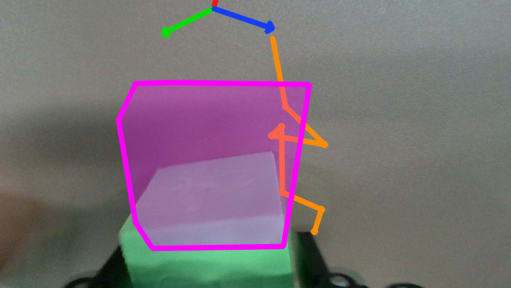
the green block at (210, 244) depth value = 11.2cm
